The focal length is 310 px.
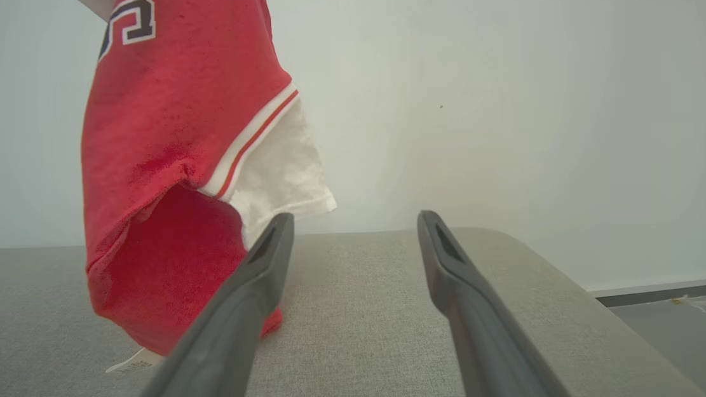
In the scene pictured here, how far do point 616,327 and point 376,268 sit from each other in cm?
28.3

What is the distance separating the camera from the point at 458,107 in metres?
0.633

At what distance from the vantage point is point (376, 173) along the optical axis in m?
0.669

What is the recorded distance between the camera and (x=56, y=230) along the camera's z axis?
2.202ft

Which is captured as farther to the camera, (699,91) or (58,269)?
(699,91)

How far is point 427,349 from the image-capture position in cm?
28.6

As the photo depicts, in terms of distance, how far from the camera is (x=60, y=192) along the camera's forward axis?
646 millimetres

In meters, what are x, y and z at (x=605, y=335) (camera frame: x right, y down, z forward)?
(0.269, 0.147, 0.307)

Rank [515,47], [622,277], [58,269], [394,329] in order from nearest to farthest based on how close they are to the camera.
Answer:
[394,329], [58,269], [515,47], [622,277]

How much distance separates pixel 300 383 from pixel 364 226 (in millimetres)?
466

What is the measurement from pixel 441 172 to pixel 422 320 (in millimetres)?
418

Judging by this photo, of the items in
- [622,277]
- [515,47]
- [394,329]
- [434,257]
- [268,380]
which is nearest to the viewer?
[434,257]

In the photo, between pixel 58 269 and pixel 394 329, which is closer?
pixel 394 329

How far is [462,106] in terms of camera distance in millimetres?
633

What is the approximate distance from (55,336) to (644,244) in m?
1.138

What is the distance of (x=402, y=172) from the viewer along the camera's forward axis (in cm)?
67.1

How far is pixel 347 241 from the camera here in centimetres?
50.3

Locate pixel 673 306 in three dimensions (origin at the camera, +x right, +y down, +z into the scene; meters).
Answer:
(0.883, 0.296, 0.771)

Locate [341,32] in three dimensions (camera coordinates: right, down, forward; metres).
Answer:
(-0.021, -0.305, 0.583)

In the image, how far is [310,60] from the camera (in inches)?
23.42

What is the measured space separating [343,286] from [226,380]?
1.053 ft

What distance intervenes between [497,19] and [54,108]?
0.858m

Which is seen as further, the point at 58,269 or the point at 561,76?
the point at 561,76
